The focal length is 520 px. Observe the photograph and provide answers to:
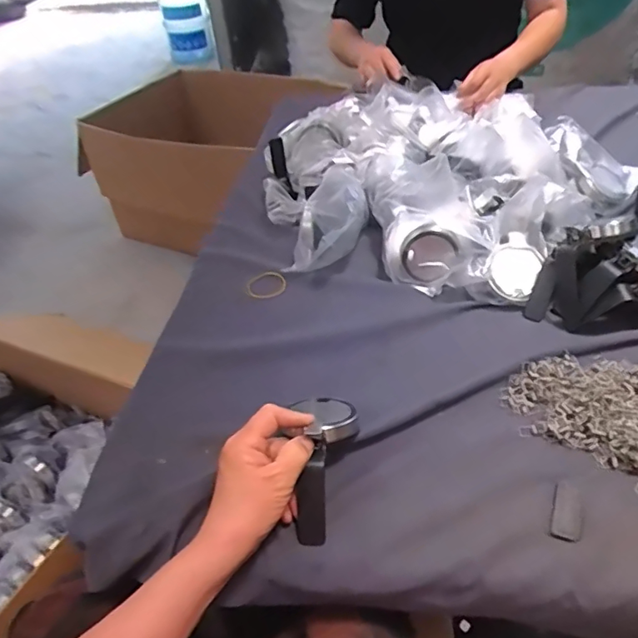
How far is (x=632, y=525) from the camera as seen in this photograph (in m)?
0.411

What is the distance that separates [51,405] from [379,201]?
2.043 feet

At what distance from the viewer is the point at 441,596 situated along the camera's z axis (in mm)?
410

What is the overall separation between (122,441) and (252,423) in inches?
7.01

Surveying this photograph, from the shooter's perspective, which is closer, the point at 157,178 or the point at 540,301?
the point at 540,301

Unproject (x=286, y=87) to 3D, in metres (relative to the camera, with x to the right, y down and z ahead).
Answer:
(-0.094, -0.661, 1.483)

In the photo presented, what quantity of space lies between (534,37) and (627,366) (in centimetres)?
81.1

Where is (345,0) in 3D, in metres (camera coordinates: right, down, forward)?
(0.059, -0.717, 1.172)

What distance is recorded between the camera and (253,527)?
0.381 m

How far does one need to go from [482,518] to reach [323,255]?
36.1 cm

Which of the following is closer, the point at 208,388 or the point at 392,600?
the point at 392,600

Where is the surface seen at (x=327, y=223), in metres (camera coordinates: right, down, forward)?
(0.011, -0.115, 0.628)

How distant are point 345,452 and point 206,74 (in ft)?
4.078

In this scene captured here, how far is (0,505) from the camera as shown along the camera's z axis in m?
0.679

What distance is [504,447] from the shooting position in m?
0.475

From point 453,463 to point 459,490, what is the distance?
2.6 centimetres

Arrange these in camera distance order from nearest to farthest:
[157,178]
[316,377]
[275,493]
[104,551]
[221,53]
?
1. [275,493]
2. [104,551]
3. [316,377]
4. [157,178]
5. [221,53]

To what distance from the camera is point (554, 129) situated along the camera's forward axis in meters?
0.730

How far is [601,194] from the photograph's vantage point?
0.727 metres

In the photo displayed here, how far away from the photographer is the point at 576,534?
41.1cm

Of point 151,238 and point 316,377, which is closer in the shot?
point 316,377

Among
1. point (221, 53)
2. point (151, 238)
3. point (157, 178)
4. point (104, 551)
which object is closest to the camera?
point (104, 551)

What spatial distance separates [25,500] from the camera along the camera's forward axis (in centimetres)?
69.7
